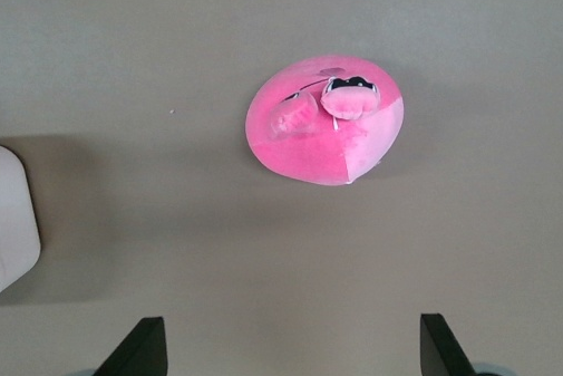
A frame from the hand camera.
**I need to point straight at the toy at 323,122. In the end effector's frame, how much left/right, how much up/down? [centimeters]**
right: 1.5, up: 7.2

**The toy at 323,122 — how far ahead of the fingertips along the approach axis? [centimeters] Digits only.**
28.0

